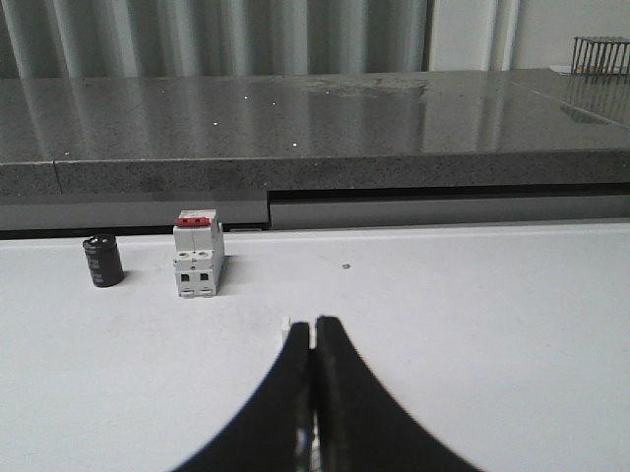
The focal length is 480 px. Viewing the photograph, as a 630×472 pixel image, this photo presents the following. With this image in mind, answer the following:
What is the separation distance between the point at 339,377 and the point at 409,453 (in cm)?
2.4

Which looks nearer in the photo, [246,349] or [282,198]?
[246,349]

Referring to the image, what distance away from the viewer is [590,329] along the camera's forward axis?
1.357 ft

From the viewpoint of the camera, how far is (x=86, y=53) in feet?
3.35

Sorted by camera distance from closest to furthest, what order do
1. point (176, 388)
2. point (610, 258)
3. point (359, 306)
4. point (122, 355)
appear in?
point (176, 388)
point (122, 355)
point (359, 306)
point (610, 258)

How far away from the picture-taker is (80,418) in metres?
0.34

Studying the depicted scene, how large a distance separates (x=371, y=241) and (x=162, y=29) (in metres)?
0.72

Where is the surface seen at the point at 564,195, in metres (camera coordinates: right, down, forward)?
(0.305, -0.036, 0.591)

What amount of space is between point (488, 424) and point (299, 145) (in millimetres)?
367

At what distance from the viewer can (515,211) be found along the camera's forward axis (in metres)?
0.60

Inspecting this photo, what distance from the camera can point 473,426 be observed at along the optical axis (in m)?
0.32

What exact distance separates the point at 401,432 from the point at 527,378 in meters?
0.34

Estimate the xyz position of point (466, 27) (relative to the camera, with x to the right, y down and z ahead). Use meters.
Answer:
(0.325, -0.417, 1.030)

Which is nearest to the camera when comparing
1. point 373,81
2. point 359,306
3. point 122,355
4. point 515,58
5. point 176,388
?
point 176,388

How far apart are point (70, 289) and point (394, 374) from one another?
0.32 meters

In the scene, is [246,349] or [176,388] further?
[246,349]

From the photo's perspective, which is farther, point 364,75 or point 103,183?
point 364,75

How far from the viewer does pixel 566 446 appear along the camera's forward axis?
30.8cm

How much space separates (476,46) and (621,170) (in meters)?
0.59

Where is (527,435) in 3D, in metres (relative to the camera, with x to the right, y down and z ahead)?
(0.139, 0.137, 0.317)

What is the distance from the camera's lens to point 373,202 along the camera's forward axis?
58.5 centimetres

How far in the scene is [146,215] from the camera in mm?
576

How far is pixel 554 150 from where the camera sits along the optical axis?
0.55 metres
